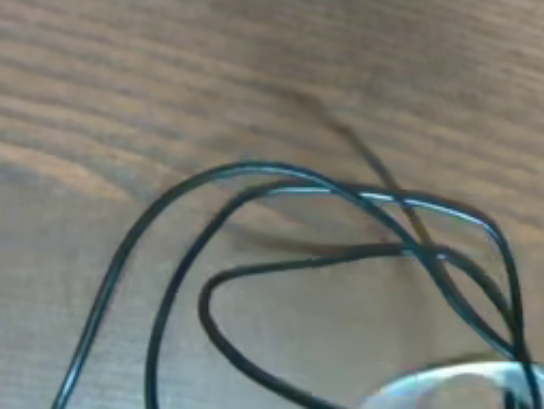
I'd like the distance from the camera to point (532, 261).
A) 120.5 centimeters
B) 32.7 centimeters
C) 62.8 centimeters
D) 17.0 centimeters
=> B) 32.7 centimeters
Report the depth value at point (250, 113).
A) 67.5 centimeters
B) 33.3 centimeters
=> B) 33.3 centimeters
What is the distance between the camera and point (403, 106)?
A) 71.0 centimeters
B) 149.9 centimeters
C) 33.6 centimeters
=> C) 33.6 centimeters
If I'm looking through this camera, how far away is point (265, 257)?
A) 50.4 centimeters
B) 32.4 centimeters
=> B) 32.4 centimeters
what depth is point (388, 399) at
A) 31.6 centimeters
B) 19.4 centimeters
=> A) 31.6 centimeters
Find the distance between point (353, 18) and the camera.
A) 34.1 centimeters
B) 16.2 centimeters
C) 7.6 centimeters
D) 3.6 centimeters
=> A) 34.1 centimeters
